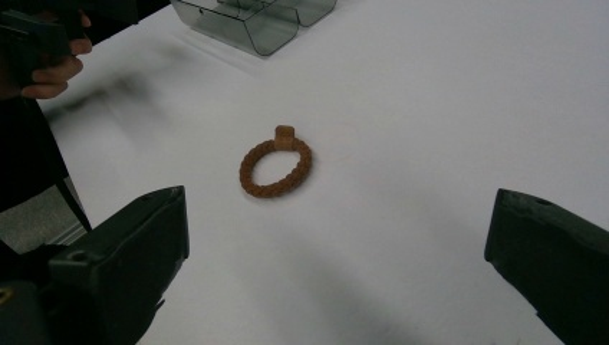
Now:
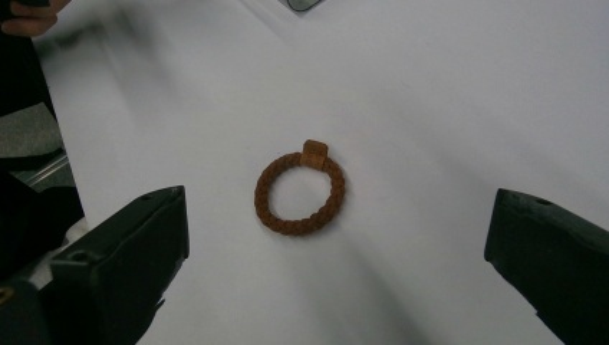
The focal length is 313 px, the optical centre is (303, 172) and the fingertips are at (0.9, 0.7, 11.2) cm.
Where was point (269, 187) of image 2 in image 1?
[251, 168]
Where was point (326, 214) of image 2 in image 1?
[299, 172]
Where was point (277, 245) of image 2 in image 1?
[260, 207]
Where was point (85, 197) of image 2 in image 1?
[89, 209]
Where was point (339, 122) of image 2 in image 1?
[302, 117]
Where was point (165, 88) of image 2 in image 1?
[159, 121]
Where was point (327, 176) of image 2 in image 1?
[297, 153]
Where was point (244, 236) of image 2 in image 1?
[232, 207]
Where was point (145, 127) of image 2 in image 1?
[143, 150]
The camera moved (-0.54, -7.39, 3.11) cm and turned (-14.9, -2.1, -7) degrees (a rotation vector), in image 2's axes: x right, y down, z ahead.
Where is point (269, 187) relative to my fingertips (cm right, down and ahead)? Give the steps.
In image 1: (251, 168)
Lens distortion: small
With the camera's turn undone = (251, 168) rotated by (14.9, 2.1, 7) degrees = (267, 79)
Parallax in y = 79 - 187 = -108 px
Pixels from centre = 79 - 172 = -93 px
Depth = (focal length · move down - pixels from centre · move ahead) / parallax = (313 · (-7.39) - (-93) · 3.11) / (-108) = (-2313.07 - (-289.23)) / (-108) = -2023.84 / (-108) = 18.7 cm
Right of the camera = (x - centre x) · depth / focal length = (269 - 303) · 18.7 / 313 = -2.0 cm
Down from the camera = (y - centre y) · depth / focal length = (187 - 172) · 18.7 / 313 = 0.9 cm
Offset = (right, down, depth) - fingertips = (-2.0, 0.9, 18.7) - (0.9, 0.7, 11.2) = (-2.9, 0.2, 7.5) cm
If I closed now, would that point be between the fingertips? no
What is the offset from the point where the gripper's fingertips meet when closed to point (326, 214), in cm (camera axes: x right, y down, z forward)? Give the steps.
In image 1: (299, 172)
Lens distortion: small
With the camera's turn undone = (299, 172) rotated by (14.9, 2.1, 7) degrees = (316, 89)
Parallax in y = 89 - 214 = -125 px
Pixels from centre = 89 - 172 = -83 px
Depth = (focal length · move down - pixels from centre · move ahead) / parallax = (313 · (-7.39) - (-83) · 3.11) / (-125) = (-2313.07 - (-258.13)) / (-125) = -2054.94 / (-125) = 16.4 cm
Right of the camera = (x - centre x) · depth / focal length = (326 - 303) · 16.4 / 313 = 1.2 cm
Down from the camera = (y - centre y) · depth / focal length = (214 - 172) · 16.4 / 313 = 2.2 cm
Offset = (right, down, depth) - fingertips = (1.2, 2.2, 16.4) - (0.9, 0.7, 11.2) = (0.3, 1.5, 5.2) cm
If I closed now, would that point be between the fingertips? no
